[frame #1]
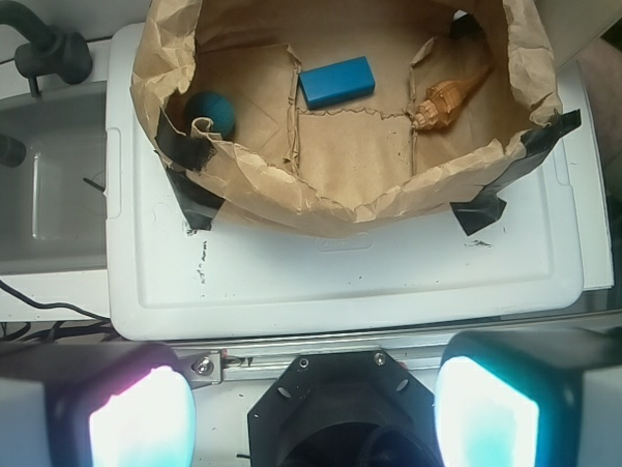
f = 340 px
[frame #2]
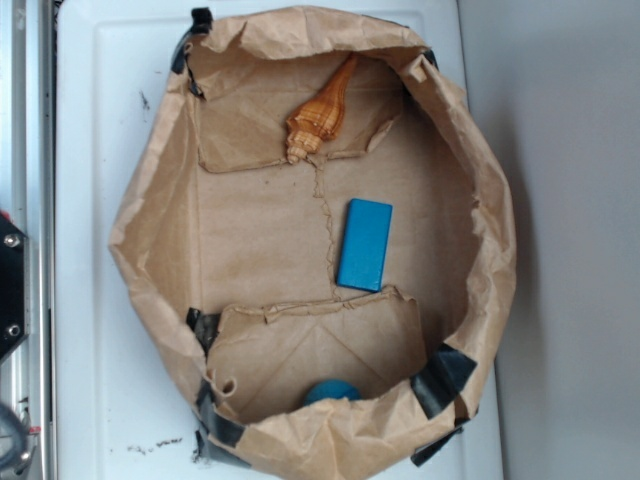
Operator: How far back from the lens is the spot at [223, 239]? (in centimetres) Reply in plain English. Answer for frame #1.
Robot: It's 28.8 centimetres away.
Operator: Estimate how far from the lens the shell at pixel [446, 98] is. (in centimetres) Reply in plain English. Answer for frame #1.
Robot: Its depth is about 26.8 centimetres.
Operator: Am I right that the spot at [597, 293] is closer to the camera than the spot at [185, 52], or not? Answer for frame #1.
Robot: no
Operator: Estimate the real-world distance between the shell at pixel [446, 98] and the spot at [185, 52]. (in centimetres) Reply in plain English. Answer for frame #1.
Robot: ~19.4 centimetres
